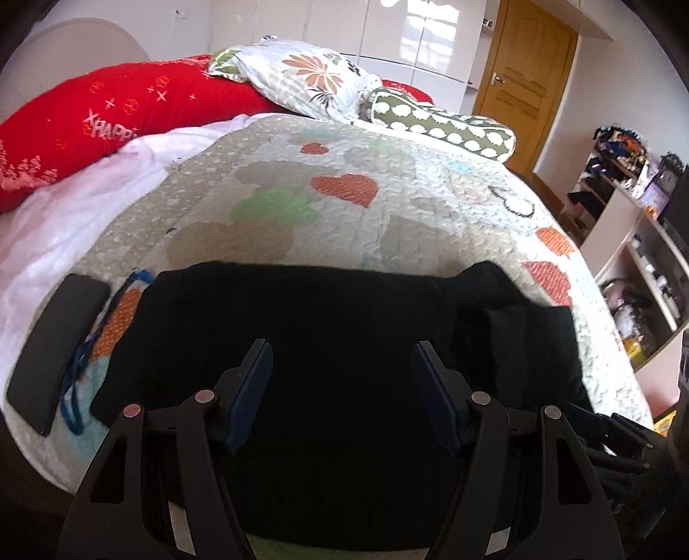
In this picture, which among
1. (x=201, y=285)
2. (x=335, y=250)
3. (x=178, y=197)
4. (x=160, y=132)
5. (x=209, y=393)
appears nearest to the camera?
(x=209, y=393)

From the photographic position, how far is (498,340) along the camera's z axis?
16.7 centimetres

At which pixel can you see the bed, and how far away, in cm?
(431, 206), 34.2 cm

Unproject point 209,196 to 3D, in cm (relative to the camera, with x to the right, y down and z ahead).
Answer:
(-16.6, -10.8, 29.5)

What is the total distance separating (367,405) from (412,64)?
2.195 metres

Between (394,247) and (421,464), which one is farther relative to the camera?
(394,247)

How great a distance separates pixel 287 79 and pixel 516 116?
9.204ft

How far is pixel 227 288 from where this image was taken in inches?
6.38

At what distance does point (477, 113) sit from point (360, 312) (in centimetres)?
293.4

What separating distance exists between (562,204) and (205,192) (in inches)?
114.09

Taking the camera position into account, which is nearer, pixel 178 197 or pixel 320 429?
pixel 320 429

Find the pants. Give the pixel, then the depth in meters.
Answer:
[327,328], 0.161 meters

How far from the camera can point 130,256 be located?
210mm

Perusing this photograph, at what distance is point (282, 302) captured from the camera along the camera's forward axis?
0.164 meters

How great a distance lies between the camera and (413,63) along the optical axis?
1.425 meters

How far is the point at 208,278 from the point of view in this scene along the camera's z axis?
163 mm

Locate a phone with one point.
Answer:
[56, 345]

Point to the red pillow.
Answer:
(108, 116)

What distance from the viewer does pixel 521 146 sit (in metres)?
2.186

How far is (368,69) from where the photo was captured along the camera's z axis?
1.519 metres

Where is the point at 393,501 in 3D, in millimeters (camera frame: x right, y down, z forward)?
(27, 112, 100)
